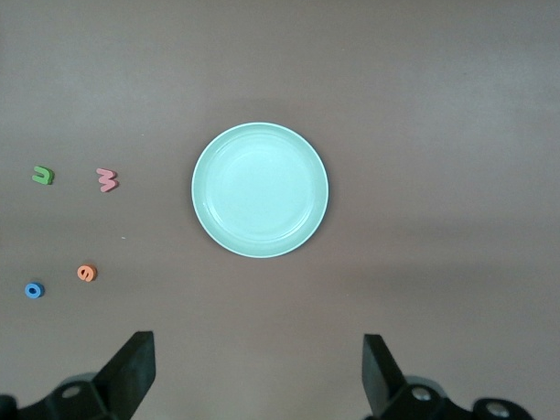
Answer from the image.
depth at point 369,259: 55.5 centimetres
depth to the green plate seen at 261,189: 53.4 centimetres
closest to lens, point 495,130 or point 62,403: point 62,403
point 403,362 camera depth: 58.5 centimetres
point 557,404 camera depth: 59.0 centimetres
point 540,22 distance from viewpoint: 49.2 centimetres
